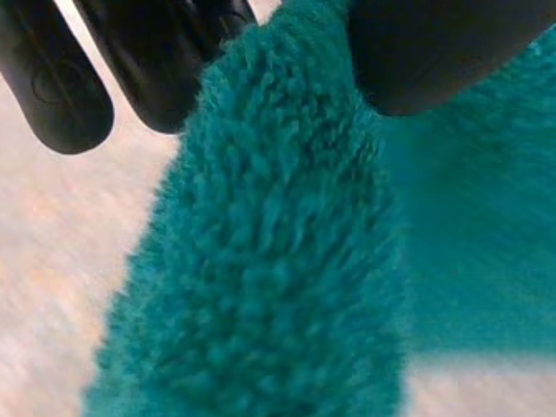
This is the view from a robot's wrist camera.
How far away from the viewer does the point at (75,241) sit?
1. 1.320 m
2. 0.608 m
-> 2
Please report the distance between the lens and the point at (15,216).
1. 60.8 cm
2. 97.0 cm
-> 1
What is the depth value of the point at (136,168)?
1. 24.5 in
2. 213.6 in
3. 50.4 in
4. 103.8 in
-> 1
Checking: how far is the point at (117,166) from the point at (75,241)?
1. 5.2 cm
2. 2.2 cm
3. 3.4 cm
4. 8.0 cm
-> 4
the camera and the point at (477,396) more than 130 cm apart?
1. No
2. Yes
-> 1
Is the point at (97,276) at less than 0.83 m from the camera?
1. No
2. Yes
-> 2
